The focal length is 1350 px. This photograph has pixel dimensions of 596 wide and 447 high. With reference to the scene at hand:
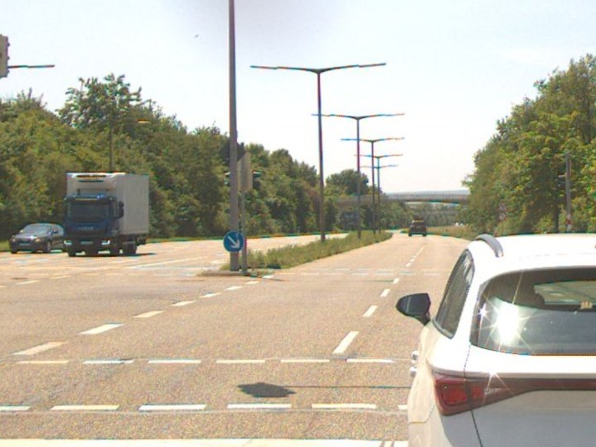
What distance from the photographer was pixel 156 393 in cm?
1237

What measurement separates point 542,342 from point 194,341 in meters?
12.8

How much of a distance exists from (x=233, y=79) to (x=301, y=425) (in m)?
29.7

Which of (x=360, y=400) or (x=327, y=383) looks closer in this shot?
(x=360, y=400)

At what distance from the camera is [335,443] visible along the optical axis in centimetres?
943

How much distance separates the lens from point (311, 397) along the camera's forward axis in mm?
11968

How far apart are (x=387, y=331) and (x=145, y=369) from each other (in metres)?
5.24

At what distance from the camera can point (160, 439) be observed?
31.8 feet

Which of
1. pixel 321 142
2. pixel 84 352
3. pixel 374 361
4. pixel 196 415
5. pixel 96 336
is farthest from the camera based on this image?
pixel 321 142

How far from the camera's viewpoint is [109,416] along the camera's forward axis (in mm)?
10915

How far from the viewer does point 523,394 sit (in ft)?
16.4

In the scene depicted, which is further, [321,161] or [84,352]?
[321,161]

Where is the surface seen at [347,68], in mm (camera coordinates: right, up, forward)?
(2527, 7524, 68967)

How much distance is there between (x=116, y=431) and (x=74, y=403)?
160 cm

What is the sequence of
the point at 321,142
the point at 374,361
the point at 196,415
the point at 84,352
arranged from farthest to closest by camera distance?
1. the point at 321,142
2. the point at 84,352
3. the point at 374,361
4. the point at 196,415

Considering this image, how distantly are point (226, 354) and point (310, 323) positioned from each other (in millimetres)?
4687

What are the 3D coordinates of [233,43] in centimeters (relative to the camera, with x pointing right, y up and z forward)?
(-182, 492, 3945)

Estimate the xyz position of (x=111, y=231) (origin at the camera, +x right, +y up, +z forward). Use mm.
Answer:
(-8104, -339, 61347)

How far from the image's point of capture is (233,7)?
3957 centimetres

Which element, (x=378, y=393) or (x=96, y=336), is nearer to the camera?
(x=378, y=393)

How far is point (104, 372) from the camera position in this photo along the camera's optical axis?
14.2 m

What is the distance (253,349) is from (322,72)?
5321 cm

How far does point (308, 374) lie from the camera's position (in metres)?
13.6
